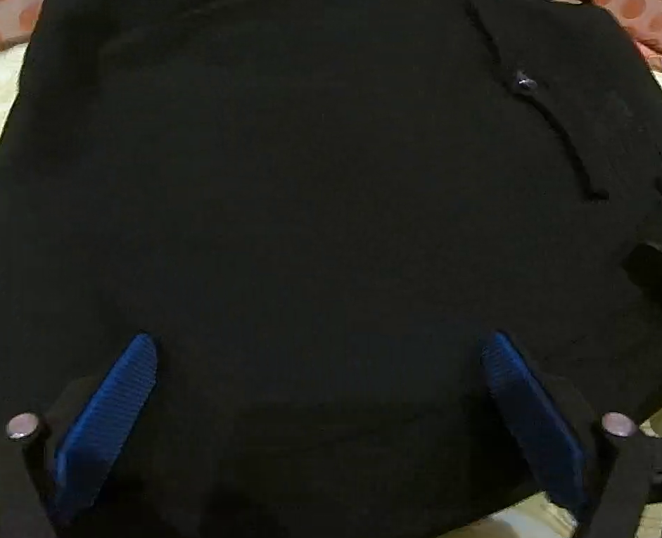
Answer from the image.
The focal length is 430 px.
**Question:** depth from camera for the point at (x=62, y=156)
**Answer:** 0.124 m.

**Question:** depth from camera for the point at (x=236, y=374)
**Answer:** 0.107 m.

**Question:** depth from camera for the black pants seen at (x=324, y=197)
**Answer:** 0.134 m.

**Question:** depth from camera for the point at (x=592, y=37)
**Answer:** 0.194 m.

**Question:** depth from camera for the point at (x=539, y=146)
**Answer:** 0.154 m.

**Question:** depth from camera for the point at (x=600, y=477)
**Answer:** 0.062 m.

